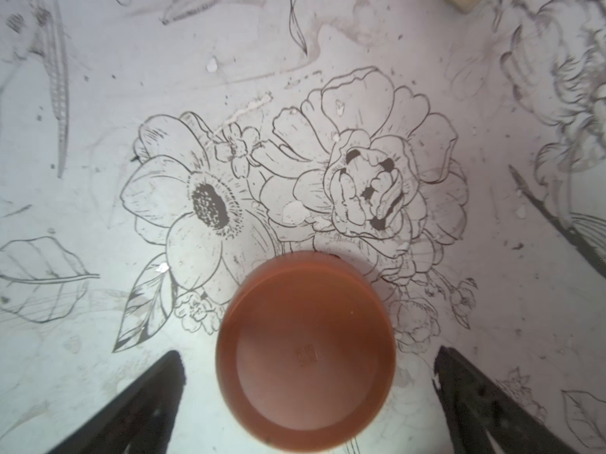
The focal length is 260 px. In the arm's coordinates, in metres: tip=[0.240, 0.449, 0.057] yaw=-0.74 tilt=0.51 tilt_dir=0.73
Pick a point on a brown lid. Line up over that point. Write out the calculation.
Brown lid: at (305, 352)
Where the gripper would land: (308, 340)
Error right in the image ≈ -0.002 m
Error up in the image ≈ -0.005 m
Image right, in the arm's axes = (cos(yaw), sin(yaw)) = (cos(-0.74), sin(-0.74)) = (0.738, -0.674)
Image up, in the arm's axes = (-sin(yaw), cos(yaw)) = (0.674, 0.738)
Move = error right * image right + error up * image up = -0.002 * (0.738, -0.674) + (-0.005) * (0.674, 0.738) = (-0.005, -0.002) m
New position = tip + move = (0.240, 0.449) + (-0.005, -0.002) = (0.235, 0.447) m
Length of the move = sqrt((-0.005)^2 + (-0.002)^2) = 0.005 m
Lined up to begin with (within 0.02 m)? 0.005 < 0.02, so yes
